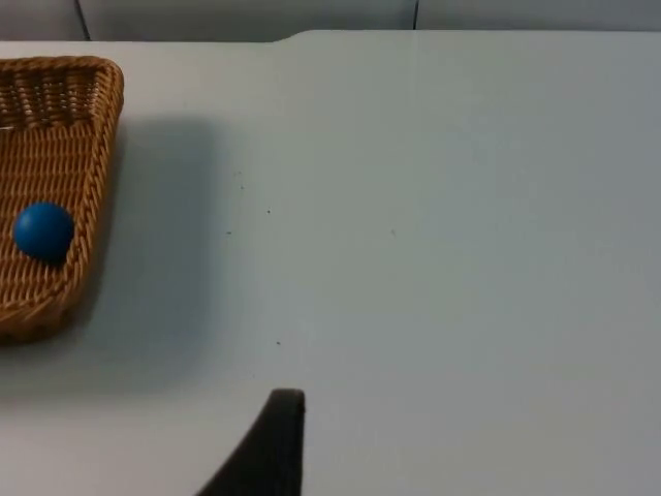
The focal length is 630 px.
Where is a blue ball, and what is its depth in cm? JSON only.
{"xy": [44, 226], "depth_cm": 47.5}
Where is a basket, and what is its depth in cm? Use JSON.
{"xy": [60, 102], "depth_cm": 60.4}
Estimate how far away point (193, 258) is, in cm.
51.8
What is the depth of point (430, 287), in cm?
49.5
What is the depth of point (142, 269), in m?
0.511
